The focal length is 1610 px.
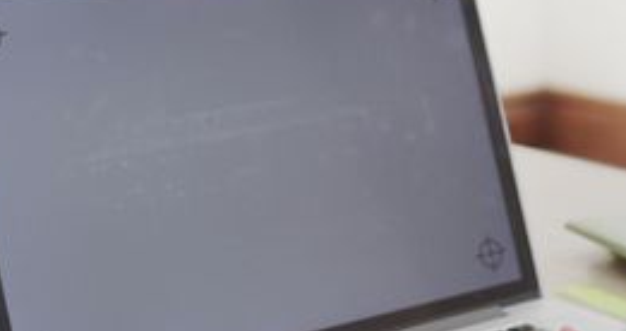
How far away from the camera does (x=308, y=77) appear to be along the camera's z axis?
3.42 feet

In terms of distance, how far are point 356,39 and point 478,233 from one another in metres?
0.15

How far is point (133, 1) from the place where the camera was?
39.0 inches

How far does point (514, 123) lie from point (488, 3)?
25 cm

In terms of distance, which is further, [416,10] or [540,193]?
[540,193]

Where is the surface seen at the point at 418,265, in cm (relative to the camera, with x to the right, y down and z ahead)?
(7, 6, 105)

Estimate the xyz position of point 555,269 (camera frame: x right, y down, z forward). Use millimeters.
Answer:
(183, 79, 1209)

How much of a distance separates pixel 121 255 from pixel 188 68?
13 cm

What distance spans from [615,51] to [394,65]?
6.85 ft

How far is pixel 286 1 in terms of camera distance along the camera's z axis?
3.43ft

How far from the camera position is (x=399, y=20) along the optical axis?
3.56ft

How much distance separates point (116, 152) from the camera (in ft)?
3.16

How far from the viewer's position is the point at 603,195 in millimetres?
1413

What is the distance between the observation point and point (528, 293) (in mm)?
1099

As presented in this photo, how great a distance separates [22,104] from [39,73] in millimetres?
22

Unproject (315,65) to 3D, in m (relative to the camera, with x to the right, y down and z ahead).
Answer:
(0.00, -0.06, 1.05)

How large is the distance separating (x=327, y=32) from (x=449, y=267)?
175 millimetres

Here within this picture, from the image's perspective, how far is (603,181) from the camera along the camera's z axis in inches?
57.6

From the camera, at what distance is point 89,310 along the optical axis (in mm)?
933

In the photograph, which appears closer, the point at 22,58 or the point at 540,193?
the point at 22,58
